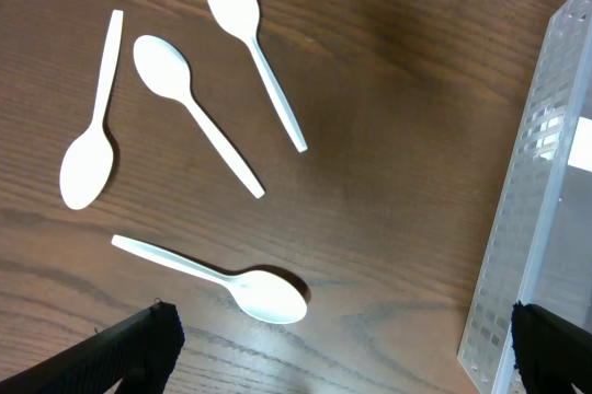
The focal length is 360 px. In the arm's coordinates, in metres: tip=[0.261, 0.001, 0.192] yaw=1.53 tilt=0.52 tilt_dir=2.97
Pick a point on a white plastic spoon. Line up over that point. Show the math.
White plastic spoon: at (241, 20)
Going straight down, the gripper lands at: (322, 253)
Offset right in the picture ~ -0.072 m
Offset up in the picture ~ 0.193 m
Picture right, in the arm's axes = (cos(yaw), sin(yaw)) = (cos(1.53), sin(1.53)) = (0.041, 0.999)
Picture up, in the arm's axes = (-sin(yaw), cos(yaw)) = (-0.999, 0.041)
Move = offset right * picture right + offset up * picture up = -0.072 * (0.041, 0.999) + 0.193 * (-0.999, 0.041) = (-0.196, -0.064) m
Goal = tip + move = (0.261, 0.001) + (-0.196, -0.064) = (0.065, -0.063) m
Distance to move = sqrt((-0.196)**2 + (-0.064)**2) = 0.206 m
Already lined up (within 0.02 m)? 0.206 >= 0.02, so no
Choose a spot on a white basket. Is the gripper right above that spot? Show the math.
White basket: at (587, 256)
Going straight down, the gripper lands at: (322, 253)
Offset right in the picture ~ 0.230 m
Offset up in the picture ~ -0.002 m
Picture right, in the arm's axes = (cos(yaw), sin(yaw)) = (cos(1.53), sin(1.53)) = (0.041, 0.999)
Picture up, in the arm's axes = (-sin(yaw), cos(yaw)) = (-0.999, 0.041)
Move = offset right * picture right + offset up * picture up = 0.230 * (0.041, 0.999) + (-0.002) * (-0.999, 0.041) = (0.011, 0.230) m
Goal = tip + move = (0.261, 0.001) + (0.011, 0.230) = (0.272, 0.231) m
Distance to move = sqrt(0.011**2 + 0.230**2) = 0.230 m
Lined up (within 0.02 m)? 0.230 >= 0.02, so no
